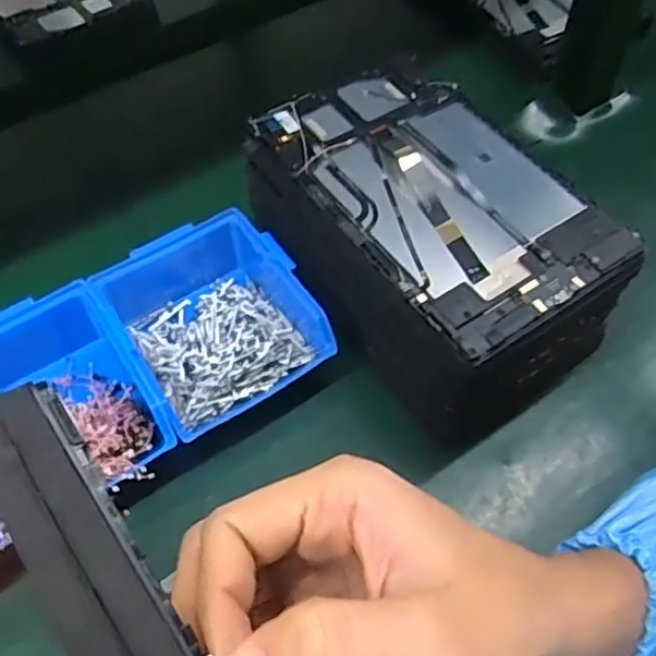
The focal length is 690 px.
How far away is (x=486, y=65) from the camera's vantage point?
0.74m

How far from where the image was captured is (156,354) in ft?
1.65

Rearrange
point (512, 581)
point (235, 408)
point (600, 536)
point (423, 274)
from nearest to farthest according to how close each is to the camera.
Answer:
point (512, 581)
point (600, 536)
point (423, 274)
point (235, 408)

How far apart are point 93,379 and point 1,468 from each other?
0.32 metres

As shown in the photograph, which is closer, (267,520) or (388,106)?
(267,520)

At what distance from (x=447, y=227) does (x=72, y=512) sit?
315 millimetres

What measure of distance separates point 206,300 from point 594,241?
282mm

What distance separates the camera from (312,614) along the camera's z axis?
171 millimetres

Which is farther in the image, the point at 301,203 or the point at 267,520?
the point at 301,203

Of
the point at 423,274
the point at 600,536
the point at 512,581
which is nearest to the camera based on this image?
the point at 512,581

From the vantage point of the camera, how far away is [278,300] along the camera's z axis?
526 mm

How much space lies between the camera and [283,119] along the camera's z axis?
1.612 feet

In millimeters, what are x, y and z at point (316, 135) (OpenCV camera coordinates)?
(-8, -135, 488)

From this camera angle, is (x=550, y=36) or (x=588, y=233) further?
(x=550, y=36)

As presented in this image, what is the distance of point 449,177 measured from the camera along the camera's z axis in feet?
1.53

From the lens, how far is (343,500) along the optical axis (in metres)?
0.21

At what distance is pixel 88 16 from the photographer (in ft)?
2.46

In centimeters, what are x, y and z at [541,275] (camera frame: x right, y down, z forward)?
(12.7, -3.2, 41.5)

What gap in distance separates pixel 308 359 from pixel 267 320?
0.170 feet

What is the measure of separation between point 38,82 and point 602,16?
569 mm

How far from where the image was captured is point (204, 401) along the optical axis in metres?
0.47

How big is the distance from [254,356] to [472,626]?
31.9 cm

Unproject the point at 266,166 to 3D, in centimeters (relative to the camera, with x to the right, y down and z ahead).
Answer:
(-4.4, -11.4, 49.0)
